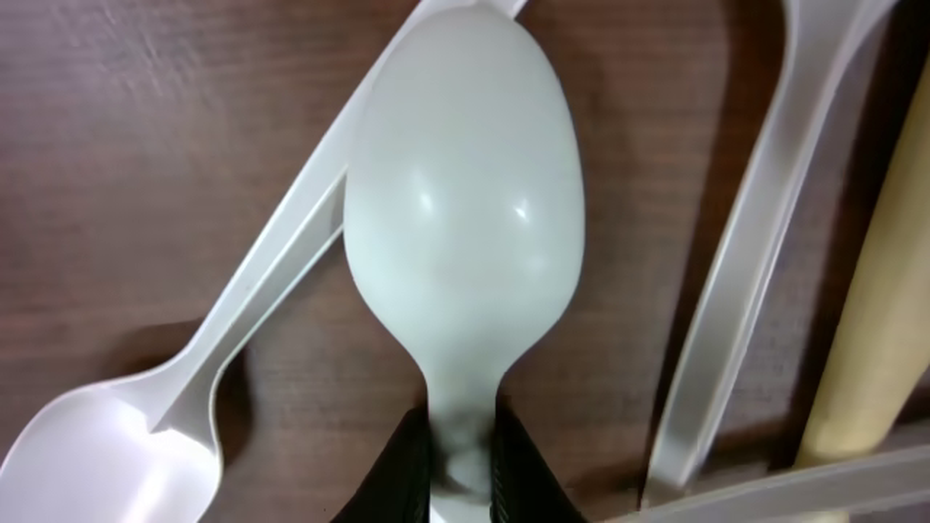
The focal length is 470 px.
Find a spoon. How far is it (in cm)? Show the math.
Location: (467, 196)
Opposite edges: (349, 262), (580, 262)
Span in pixels = 580 - 349 = 231 px
Actual span ~ 3.5 cm
Depth = focal length * actual span / span in pixels = 470 * 3.5 / 231 = 7.1 cm
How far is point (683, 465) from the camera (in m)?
0.10
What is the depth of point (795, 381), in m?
0.09
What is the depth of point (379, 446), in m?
0.10
